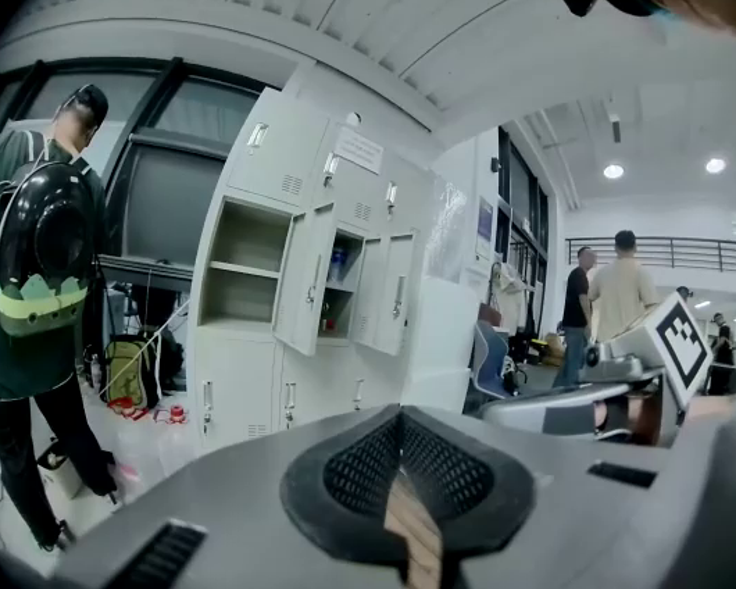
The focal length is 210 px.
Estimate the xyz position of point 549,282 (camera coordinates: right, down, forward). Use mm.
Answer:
(4534, -341, 4131)

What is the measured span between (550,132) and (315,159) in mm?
5474

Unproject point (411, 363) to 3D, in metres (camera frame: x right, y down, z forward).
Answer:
(0.213, 0.344, 0.993)

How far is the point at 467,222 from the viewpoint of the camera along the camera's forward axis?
6.414ft

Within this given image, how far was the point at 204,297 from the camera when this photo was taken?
26.95 inches

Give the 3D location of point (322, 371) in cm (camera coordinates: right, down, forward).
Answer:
(-18.1, 29.9, 79.3)

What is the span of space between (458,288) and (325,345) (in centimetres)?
78.2

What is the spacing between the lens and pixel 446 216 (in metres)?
1.785

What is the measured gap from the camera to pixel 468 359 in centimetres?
120.0

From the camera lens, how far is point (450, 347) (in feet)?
3.648

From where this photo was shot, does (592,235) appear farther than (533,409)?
Yes

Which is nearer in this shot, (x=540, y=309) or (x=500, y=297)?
(x=500, y=297)

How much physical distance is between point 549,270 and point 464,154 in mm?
4322

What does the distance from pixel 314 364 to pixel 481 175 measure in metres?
2.645

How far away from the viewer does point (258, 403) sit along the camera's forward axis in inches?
26.67

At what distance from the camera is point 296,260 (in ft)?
2.202

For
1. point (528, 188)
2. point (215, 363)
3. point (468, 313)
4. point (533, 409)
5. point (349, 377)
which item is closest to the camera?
point (533, 409)

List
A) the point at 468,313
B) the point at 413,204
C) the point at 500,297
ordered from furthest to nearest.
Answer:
the point at 500,297
the point at 468,313
the point at 413,204

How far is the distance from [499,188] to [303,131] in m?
3.536

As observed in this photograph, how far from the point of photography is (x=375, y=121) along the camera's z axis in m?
1.385

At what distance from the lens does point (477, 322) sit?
3.981ft

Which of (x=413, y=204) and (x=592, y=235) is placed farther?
(x=592, y=235)

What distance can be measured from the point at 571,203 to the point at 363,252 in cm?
769.4
